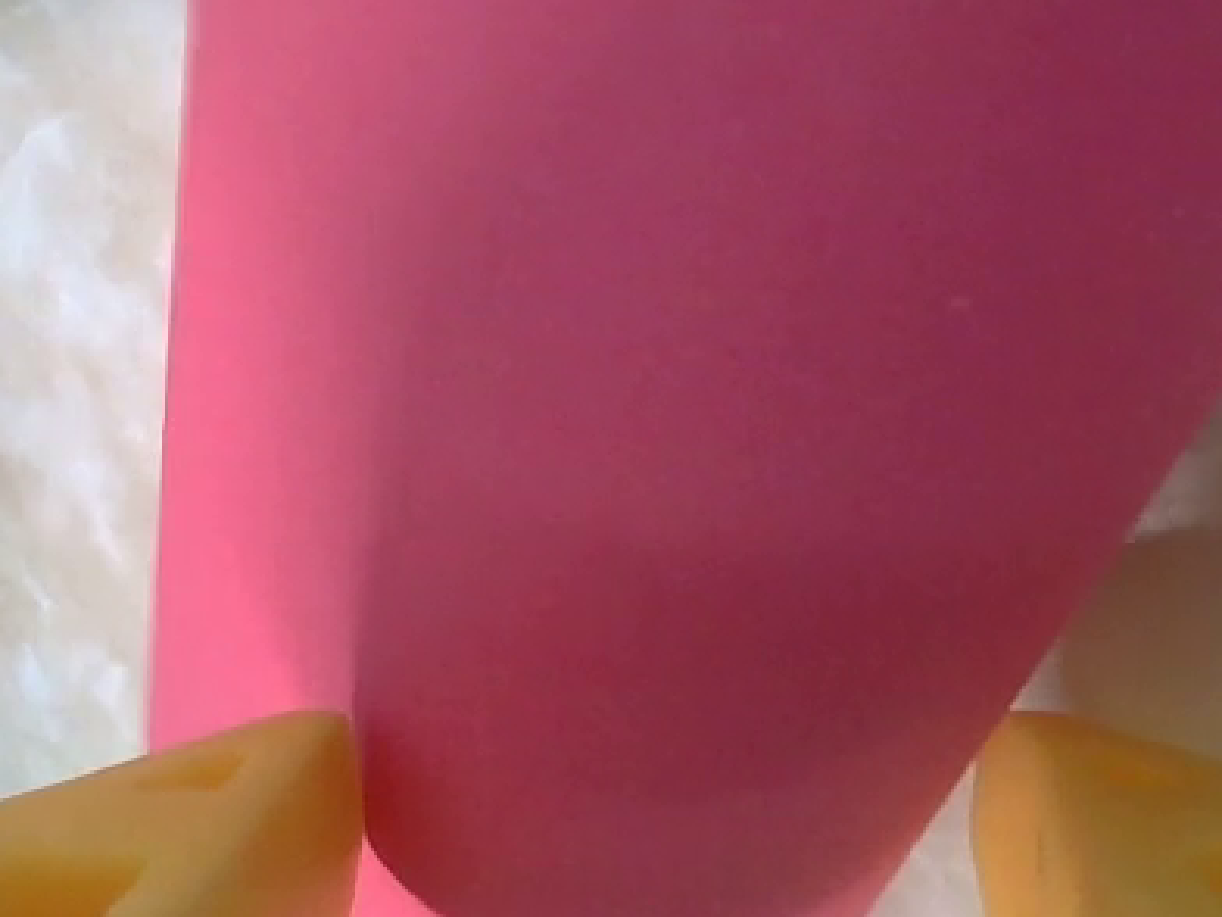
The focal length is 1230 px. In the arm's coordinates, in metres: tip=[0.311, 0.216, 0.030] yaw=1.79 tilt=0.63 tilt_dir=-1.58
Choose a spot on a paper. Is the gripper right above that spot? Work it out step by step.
Paper: pixel (818, 14)
Going straight down, the gripper lands at: (670, 769)
Error right in the picture ≈ 0.012 m
Error up in the picture ≈ 0.057 m
Picture right, in the arm's axes = (cos(yaw), sin(yaw)) = (cos(1.79), sin(1.79)) = (-0.217, 0.976)
Picture up, in the arm's axes = (-sin(yaw), cos(yaw)) = (-0.976, -0.217)
Move = error right × picture right + error up × picture up = 0.012 × (-0.217, 0.976) + 0.057 × (-0.976, -0.217) = (-0.058, -0.001) m
Target = tip + move = (0.311, 0.216) + (-0.058, -0.001) = (0.253, 0.215) m
Length of the move = √((-0.058)² + (-0.001)²) = 0.058 m
Lined up (within 0.02 m)? 0.058 ≥ 0.02, so no
